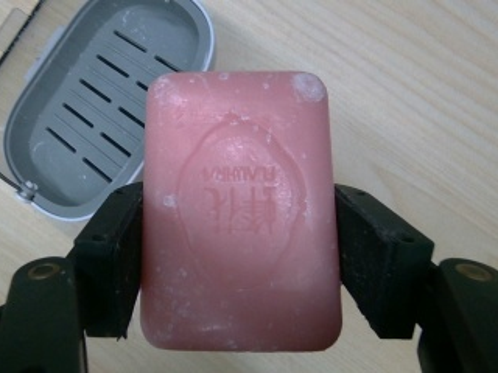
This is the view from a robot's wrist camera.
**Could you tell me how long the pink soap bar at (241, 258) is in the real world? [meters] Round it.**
0.07 m

